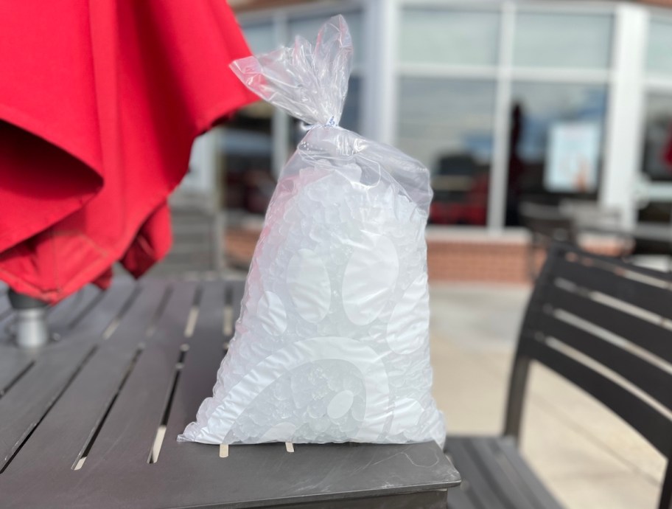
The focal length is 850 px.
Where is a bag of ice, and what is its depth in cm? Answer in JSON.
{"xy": [329, 279], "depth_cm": 89.0}
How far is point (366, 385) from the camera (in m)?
0.899
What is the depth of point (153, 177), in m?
1.037
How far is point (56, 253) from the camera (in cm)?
100.7
